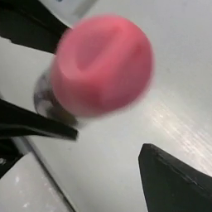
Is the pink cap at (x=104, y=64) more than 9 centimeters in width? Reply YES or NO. NO.
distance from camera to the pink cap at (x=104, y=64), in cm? Approximately 12.9 centimeters.
